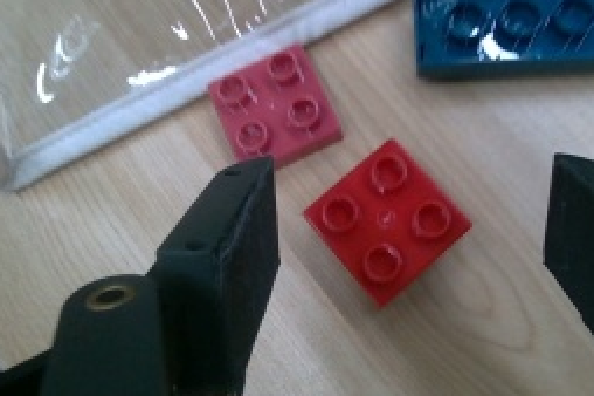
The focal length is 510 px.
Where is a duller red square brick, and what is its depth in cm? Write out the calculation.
Pixel: (274, 104)
Endpoints: (225, 135), (322, 89)
Size in pixels = sqrt((322 - 225)**2 + (135 - 89)**2) = 107 px
Real size ~ 3.1 cm
Depth = focal length * real size / size in pixels = 510 * 3.1 / 107 = 14.8 cm
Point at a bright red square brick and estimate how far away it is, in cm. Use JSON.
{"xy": [384, 223], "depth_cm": 12.9}
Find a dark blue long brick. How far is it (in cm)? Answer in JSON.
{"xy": [527, 15], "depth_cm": 15.1}
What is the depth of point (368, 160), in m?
0.133
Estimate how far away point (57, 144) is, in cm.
15.8
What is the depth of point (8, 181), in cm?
15.5
